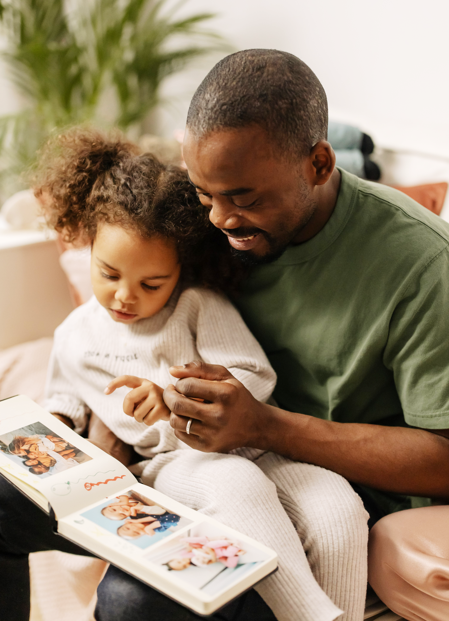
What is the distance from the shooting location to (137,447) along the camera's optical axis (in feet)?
3.56

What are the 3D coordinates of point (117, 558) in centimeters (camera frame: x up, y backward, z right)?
(-31, -70, -13)

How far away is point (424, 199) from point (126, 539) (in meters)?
1.12

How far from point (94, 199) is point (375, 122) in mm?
1033

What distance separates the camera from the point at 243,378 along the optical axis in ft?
3.27

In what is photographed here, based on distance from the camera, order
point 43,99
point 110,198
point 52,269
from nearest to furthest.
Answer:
1. point 110,198
2. point 52,269
3. point 43,99

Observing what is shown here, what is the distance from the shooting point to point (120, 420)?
1082mm

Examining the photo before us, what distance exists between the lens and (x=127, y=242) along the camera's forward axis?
1.01 m

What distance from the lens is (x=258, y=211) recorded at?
883 mm

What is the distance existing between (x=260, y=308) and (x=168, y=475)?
0.36 m

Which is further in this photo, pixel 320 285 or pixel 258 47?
pixel 258 47

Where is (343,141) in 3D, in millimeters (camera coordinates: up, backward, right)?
(462, -1546, 326)

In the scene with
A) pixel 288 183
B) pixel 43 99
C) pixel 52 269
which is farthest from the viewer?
pixel 43 99

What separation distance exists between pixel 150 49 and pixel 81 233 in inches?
66.6

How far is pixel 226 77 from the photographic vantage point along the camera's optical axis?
2.70 ft

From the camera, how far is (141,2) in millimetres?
2484

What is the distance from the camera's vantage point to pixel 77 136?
1159mm

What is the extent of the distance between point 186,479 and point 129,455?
10.1 inches

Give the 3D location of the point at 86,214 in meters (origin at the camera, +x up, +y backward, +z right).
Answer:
(0.18, -1.09, -0.27)

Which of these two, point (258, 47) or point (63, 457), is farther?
point (258, 47)

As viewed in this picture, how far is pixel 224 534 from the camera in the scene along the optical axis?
28.9 inches

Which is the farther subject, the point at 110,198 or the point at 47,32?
the point at 47,32

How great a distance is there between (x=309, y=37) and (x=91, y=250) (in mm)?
1260
